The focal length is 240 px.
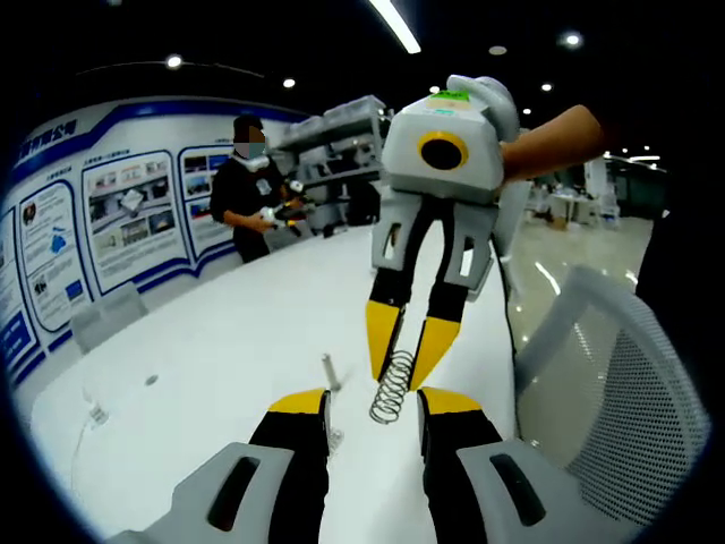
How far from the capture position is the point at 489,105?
0.320 ft

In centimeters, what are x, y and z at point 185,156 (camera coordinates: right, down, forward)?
(-172.5, -113.0, 154.3)

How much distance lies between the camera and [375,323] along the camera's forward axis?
0.139 meters

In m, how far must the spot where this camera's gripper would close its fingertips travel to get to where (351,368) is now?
0.236

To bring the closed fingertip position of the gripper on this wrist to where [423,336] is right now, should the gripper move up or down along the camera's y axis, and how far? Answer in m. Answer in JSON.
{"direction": "up", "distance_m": 0.025}

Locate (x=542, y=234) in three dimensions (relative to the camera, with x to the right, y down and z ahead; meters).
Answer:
(3.302, -0.834, 3.684)

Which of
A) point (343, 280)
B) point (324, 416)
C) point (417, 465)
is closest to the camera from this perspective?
point (324, 416)

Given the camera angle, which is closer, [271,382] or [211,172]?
[271,382]

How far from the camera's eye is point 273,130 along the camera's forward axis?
2.486 metres

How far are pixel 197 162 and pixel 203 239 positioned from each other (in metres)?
0.773

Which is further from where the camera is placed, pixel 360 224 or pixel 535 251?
pixel 535 251

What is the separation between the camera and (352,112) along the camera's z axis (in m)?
2.006

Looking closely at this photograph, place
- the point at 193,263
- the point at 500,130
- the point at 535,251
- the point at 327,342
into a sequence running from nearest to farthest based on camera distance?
the point at 500,130 → the point at 327,342 → the point at 193,263 → the point at 535,251

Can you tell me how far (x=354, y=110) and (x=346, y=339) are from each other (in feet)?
7.847

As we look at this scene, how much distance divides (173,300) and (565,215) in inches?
232.01

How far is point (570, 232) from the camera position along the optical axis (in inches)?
136.05

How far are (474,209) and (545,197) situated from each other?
5.886 metres

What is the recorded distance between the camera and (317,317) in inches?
19.89

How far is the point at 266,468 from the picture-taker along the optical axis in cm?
5.0

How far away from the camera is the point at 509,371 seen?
26.9 cm

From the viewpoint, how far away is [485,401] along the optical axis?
9.23 inches

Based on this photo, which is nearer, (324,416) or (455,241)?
(324,416)

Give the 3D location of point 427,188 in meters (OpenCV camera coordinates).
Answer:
(0.038, -0.057, 0.145)

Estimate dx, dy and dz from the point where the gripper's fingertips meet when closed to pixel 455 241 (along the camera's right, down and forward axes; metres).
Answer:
(0.051, -0.081, 0.028)

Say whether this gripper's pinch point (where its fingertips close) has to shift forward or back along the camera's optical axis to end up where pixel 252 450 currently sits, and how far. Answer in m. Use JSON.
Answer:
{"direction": "back", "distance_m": 0.059}

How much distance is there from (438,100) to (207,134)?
2.676m

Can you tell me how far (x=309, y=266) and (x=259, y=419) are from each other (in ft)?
2.294
